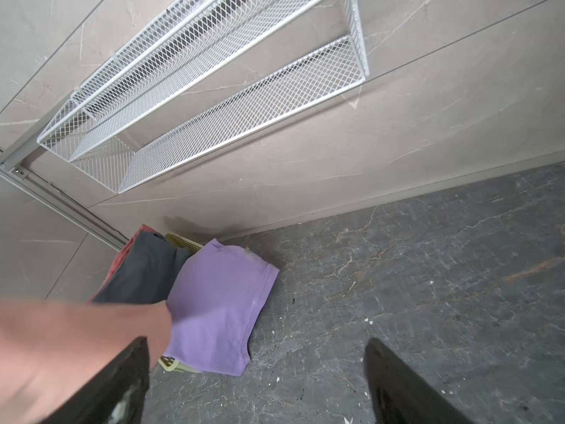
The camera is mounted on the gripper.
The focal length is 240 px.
Let me know the depth of point 333,141. Round it. Point 333,141 sits about 0.44 m away.
Let me know the depth of point 248,311. Round it. Point 248,311 sits about 0.42 m away.
Let me know the depth of point 75,176. Round it. Point 75,176 sits about 0.53 m away.
Let me know the depth of point 374,124. Round it. Point 374,124 sits about 0.42 m away.
Let me know the depth of point 87,78. Round it. Point 87,78 sits about 0.33 m away.
Let me know the depth of point 412,314. Round it. Point 412,314 sits about 0.37 m away.
Estimate the camera's range to point 71,39. Round it. It's 0.31 m away.
